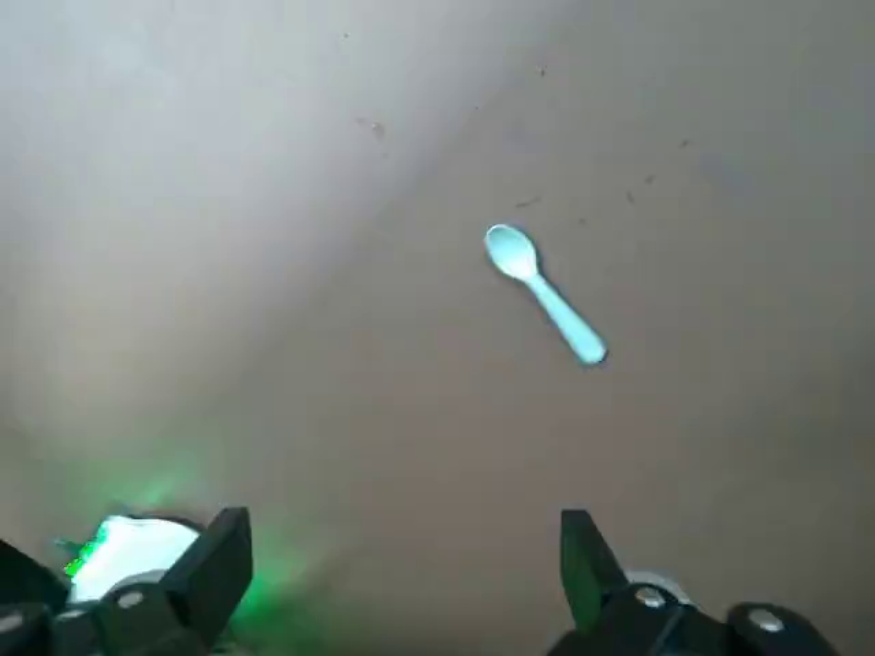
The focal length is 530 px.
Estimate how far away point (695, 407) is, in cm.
48.9
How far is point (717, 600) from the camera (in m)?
0.57
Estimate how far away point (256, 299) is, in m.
0.51
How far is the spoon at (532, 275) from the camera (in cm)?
48.0
